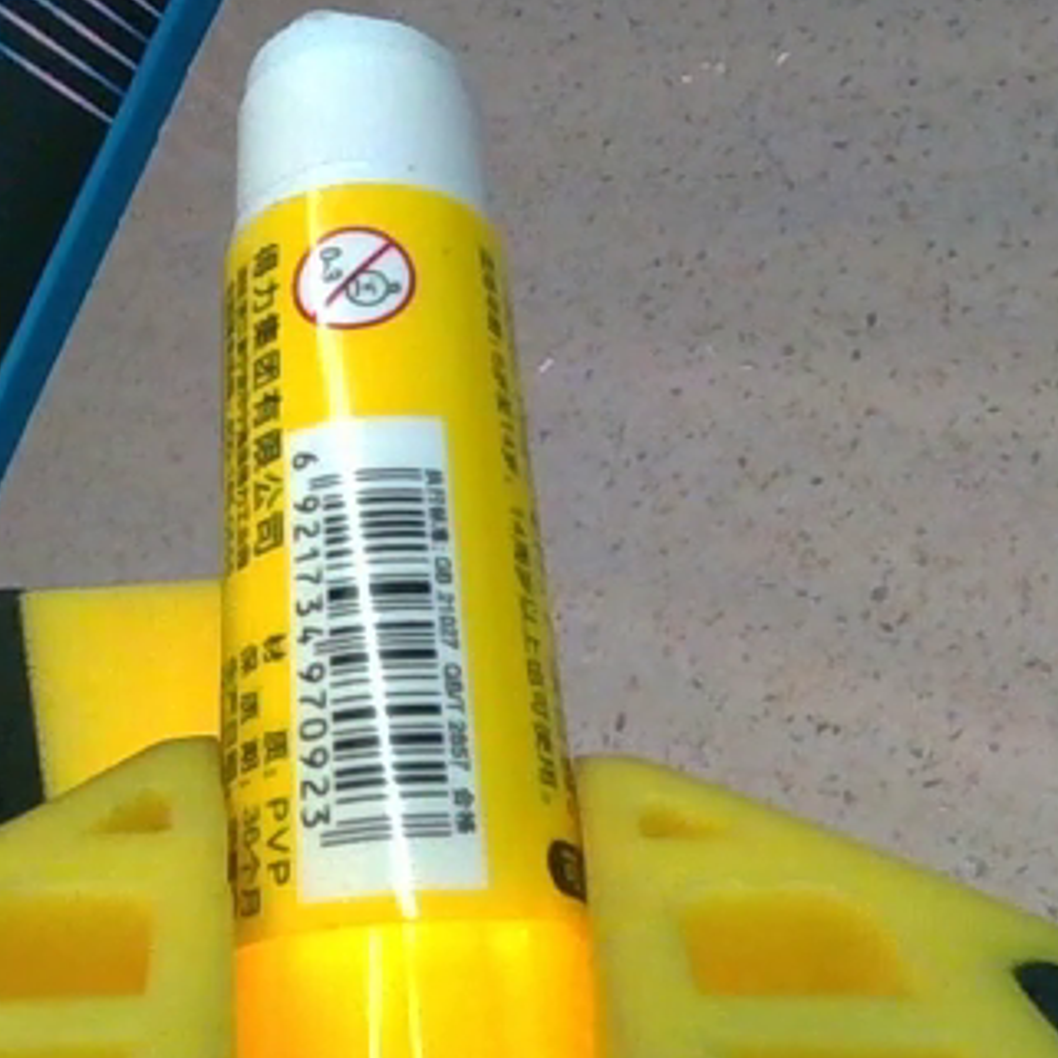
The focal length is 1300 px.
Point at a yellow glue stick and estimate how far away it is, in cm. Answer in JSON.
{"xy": [370, 601], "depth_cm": 8.6}
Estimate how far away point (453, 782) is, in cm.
8.0
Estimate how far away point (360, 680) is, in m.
0.083
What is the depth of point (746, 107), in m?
0.452
